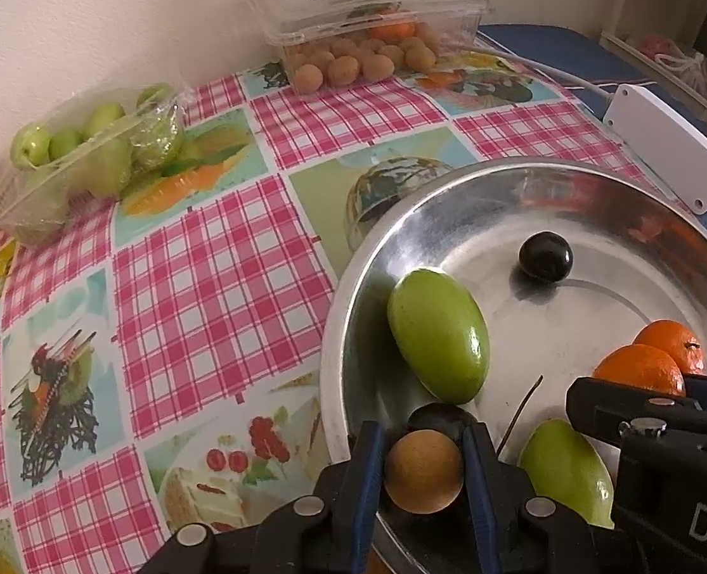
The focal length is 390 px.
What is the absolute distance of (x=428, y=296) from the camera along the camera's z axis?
145 millimetres

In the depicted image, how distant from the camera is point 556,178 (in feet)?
0.60

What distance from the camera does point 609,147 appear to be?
23.9cm

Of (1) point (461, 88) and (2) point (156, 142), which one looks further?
(1) point (461, 88)

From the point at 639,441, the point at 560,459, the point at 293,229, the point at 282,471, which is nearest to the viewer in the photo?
the point at 639,441

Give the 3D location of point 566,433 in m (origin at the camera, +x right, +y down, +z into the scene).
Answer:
(0.074, 0.051, 0.114)

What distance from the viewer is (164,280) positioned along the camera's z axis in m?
0.20

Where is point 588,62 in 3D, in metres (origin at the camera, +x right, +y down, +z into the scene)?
(0.251, -0.270, 0.332)

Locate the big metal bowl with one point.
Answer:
[539, 189]

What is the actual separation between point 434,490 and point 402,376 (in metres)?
0.06

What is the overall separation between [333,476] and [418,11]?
296 mm

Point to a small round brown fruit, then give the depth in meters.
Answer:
[423,472], 0.102 meters

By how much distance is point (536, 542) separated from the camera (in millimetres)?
59

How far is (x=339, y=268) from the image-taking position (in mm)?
196

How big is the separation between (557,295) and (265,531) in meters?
0.17

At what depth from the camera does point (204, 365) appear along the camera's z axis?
175 millimetres

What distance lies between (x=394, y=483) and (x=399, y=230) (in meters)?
0.10

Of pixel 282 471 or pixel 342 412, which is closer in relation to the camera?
pixel 342 412

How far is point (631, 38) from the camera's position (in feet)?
1.24
